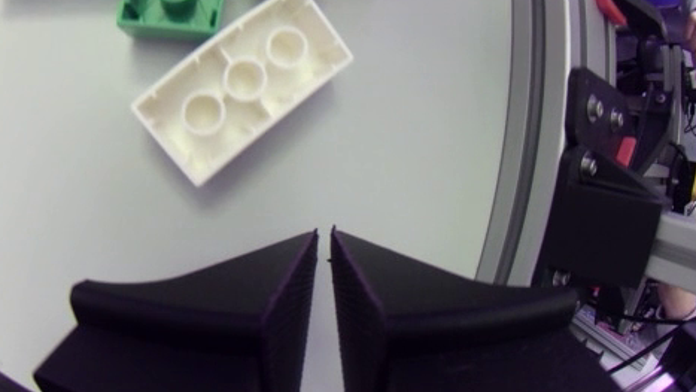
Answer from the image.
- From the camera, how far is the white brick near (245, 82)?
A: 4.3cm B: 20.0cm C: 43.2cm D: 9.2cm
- D: 9.2cm
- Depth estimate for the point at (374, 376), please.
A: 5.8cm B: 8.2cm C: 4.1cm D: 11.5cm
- A: 5.8cm
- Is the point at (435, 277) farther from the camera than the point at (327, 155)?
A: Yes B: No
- B: No
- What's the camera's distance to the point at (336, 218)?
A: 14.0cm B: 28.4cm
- A: 14.0cm
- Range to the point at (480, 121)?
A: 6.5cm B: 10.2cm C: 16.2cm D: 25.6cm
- C: 16.2cm
